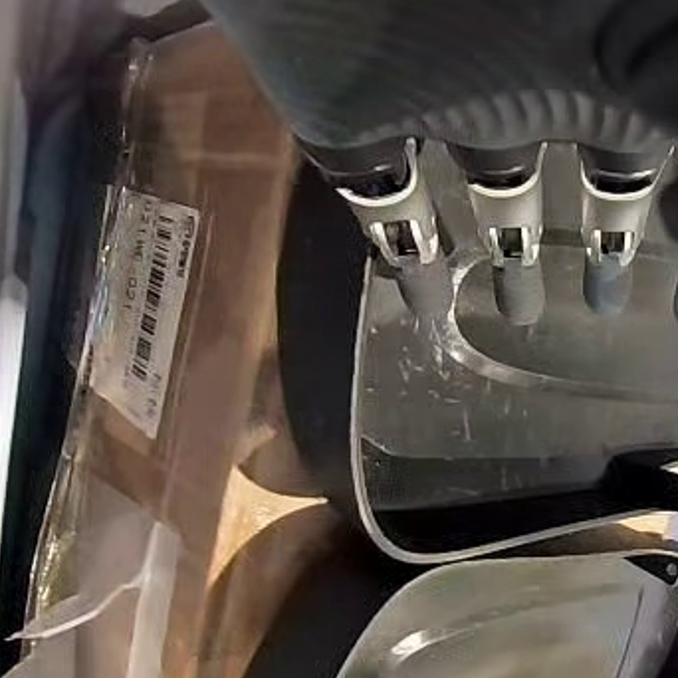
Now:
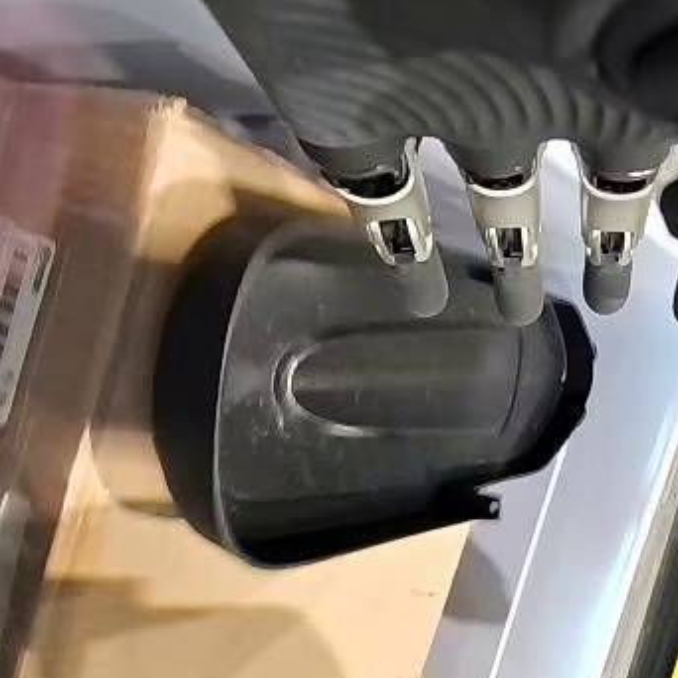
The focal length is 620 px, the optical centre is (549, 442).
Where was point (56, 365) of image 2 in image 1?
[205, 360]
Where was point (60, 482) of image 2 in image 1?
[213, 507]
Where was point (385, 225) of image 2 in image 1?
on the gripper
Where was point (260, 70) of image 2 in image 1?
on the gripper
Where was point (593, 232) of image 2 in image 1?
on the gripper
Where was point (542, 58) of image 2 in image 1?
on the gripper
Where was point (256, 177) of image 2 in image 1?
hidden
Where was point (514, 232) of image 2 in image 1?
on the gripper
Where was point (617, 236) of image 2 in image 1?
on the gripper
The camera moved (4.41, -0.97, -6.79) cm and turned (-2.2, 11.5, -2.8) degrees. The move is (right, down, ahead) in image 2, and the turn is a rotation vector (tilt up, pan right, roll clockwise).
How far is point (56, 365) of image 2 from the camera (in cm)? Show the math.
Same point in image 1: (205, 360)
Lens distortion: small
Without the rotation = (205, 360) rotated by (2.2, -11.5, 2.8) degrees = (22, 299)
Disparity in y = 299 - 365 = -66 px
Pixels from centre = 299 - 442 = -143 px
Depth = (focal length · move down - pixels from centre · move ahead) / disparity = (620 · (-0.97) - (-143) · (-6.79)) / (-66) = (-601.4 - 970.97) / (-66) = -1572.37 / (-66) = 23.8 cm
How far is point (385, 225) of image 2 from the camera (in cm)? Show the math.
Same point in image 1: it moves with the camera, so can't triangulate
Depth ≈ 13.5 cm
